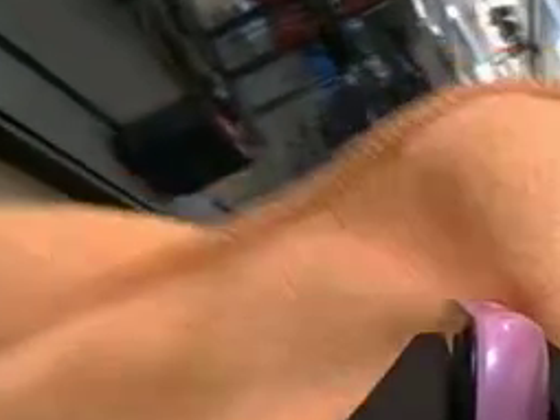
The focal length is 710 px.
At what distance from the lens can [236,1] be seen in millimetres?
4466

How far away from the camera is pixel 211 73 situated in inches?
170.57

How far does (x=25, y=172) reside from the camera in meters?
0.48

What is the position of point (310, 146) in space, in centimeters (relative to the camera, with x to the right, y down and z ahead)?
(23.0, -43.2, 493.1)

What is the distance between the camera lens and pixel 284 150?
4914mm

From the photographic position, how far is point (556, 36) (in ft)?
15.63

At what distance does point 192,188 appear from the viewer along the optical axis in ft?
10.28

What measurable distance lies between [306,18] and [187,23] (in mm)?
713

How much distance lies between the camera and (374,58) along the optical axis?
4774 millimetres

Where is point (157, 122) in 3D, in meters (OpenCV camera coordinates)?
(-0.455, -0.335, 2.890)

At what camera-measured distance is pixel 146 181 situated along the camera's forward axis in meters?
2.96

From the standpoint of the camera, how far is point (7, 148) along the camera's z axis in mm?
457

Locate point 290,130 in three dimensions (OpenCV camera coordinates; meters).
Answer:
(0.097, -0.531, 4.913)
